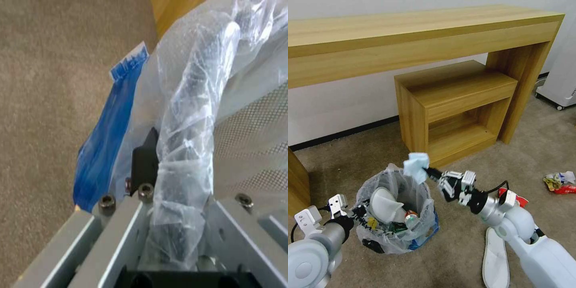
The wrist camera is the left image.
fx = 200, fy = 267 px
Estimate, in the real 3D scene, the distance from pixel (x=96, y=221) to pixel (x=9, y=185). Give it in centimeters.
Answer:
35.7cm
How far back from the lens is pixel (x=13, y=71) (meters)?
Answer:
0.415m
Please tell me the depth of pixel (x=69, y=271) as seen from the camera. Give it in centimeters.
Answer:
7.0cm
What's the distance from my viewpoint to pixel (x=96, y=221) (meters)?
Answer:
0.087m
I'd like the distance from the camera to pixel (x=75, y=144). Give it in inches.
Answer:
17.5in
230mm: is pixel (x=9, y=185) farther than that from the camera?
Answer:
yes
